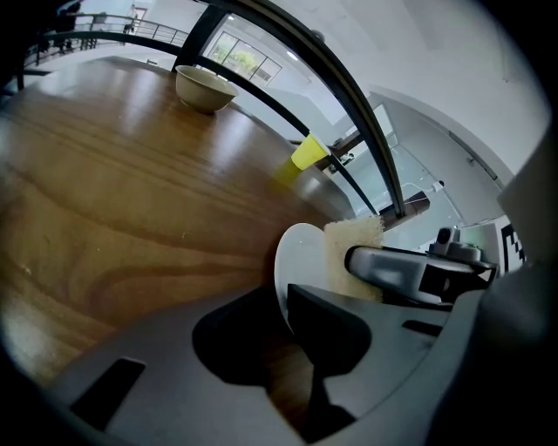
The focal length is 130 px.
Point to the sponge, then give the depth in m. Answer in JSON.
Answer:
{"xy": [338, 261], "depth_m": 0.111}

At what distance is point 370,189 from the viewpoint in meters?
3.097

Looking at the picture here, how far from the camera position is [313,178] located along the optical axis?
0.349 metres

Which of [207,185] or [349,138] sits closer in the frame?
[207,185]

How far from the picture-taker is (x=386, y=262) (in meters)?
0.073

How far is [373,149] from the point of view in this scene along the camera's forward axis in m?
0.467

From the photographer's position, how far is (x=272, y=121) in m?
1.510

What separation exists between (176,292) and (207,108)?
0.827ft

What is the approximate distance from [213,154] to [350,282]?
0.652 ft

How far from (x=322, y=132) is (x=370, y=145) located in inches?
66.17

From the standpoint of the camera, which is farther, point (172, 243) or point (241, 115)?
point (241, 115)

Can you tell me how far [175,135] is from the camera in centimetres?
11.3

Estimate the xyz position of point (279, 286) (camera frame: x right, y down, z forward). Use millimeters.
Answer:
(1, 62, 121)

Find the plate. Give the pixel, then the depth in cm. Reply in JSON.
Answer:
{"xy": [300, 260], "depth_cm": 15.1}

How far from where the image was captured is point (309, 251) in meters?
0.165

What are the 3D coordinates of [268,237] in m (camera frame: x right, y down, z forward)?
(-0.012, 0.016, 0.140)

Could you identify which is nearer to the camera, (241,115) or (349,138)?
(241,115)

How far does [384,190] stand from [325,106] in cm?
246.6

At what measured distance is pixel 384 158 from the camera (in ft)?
1.591
